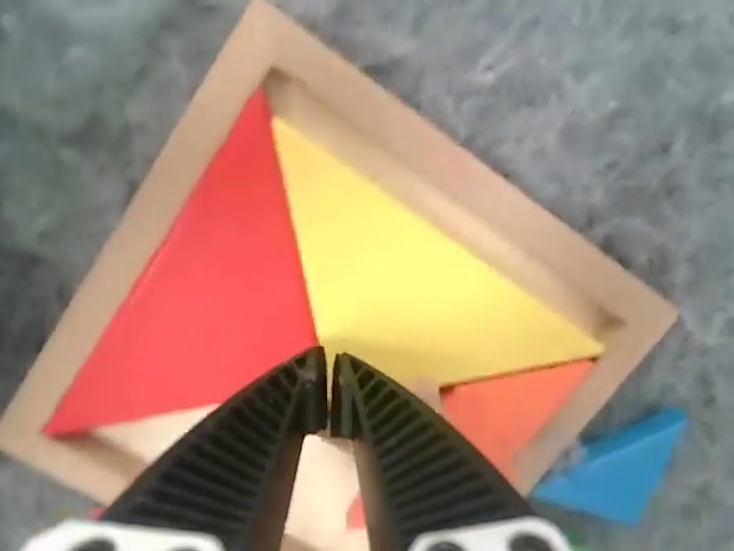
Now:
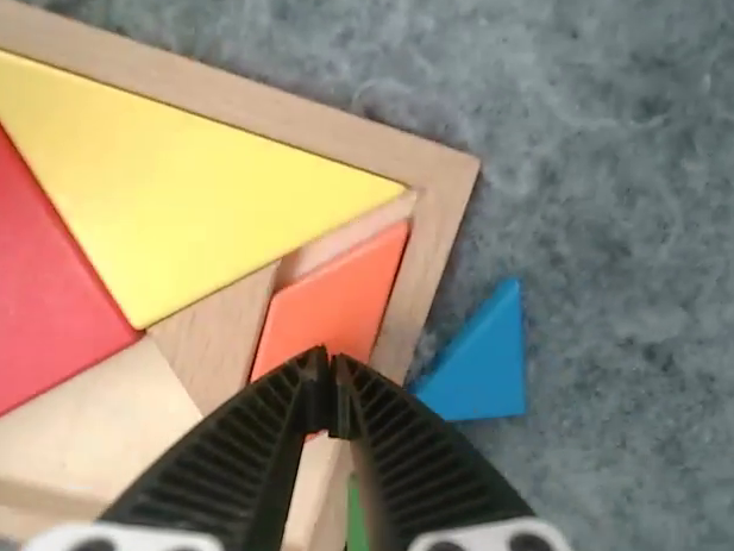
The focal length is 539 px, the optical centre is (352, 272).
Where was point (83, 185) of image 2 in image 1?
[349, 239]
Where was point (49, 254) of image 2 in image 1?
[299, 291]
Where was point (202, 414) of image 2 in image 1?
hidden
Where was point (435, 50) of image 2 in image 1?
[680, 202]
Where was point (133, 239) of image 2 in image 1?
[376, 298]
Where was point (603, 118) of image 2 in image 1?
out of view
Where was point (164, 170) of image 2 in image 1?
[425, 246]
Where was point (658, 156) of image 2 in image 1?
out of view
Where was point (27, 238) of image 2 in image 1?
[284, 273]
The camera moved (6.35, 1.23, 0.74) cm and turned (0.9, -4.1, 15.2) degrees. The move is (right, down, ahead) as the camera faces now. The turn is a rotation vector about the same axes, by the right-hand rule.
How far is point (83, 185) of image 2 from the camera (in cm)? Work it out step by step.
Same point in image 1: (349, 239)
Lens distortion: small
Corrected for the turn = (349, 239) rotated by (-0.9, 4.1, -15.2) degrees = (380, 244)
Shift in x = 380 - 83 = 297 px
Pixels from centre = 380 - 352 = 28 px
Depth = (focal length × move right - pixels from centre × move ahead) / shift = (539 × 6.35 - 28 × 0.74) / 297 = (3422.65 - 20.72) / 297 = 3401.93 / 297 = 11.5 cm
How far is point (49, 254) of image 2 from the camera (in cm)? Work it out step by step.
Same point in image 1: (299, 291)
Lens distortion: small
Corrected for the turn = (299, 291) rotated by (-0.9, 4.1, -15.2) degrees = (345, 307)
Shift in x = 345 - 49 = 296 px
Pixels from centre = 345 - 352 = -7 px
Depth = (focal length × move right - pixels from centre × move ahead) / shift = (539 × 6.35 - (-7) × 0.74) / 296 = (3422.65 - (-5.18)) / 296 = 3427.83 / 296 = 11.6 cm
